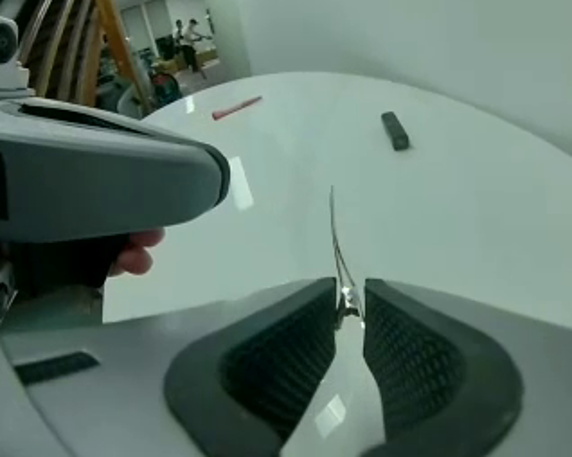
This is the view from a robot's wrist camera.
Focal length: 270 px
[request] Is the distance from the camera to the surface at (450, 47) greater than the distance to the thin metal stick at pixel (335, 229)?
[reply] Yes.
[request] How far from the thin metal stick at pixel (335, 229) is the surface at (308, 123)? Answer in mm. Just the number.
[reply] 240
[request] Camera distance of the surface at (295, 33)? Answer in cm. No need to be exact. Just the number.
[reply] 97
